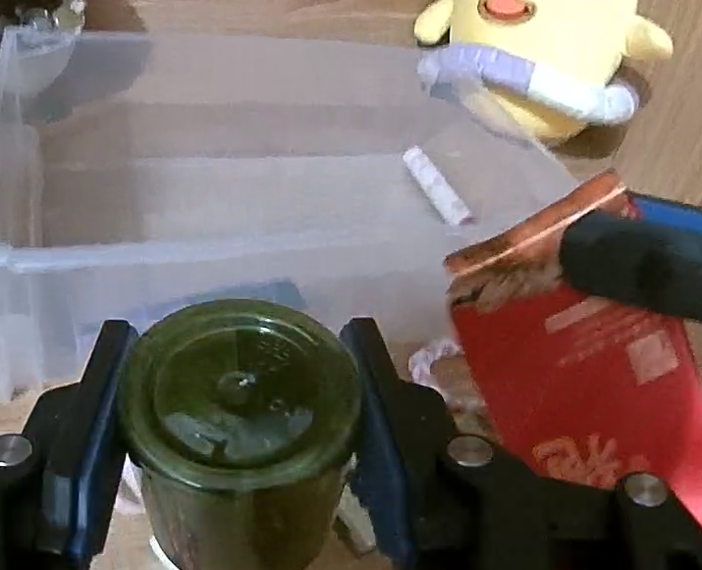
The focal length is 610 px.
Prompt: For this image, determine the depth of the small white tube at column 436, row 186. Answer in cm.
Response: About 35.0 cm

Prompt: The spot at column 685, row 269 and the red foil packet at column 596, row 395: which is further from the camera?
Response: The red foil packet at column 596, row 395

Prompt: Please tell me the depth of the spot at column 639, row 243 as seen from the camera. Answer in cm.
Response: About 12.0 cm

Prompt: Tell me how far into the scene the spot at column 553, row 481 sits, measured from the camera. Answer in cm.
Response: About 8.6 cm

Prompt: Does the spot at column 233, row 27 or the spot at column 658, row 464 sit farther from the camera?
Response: The spot at column 233, row 27

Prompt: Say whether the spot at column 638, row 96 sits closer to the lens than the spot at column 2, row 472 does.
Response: No

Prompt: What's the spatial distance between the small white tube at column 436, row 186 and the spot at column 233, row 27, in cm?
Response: About 20.6 cm

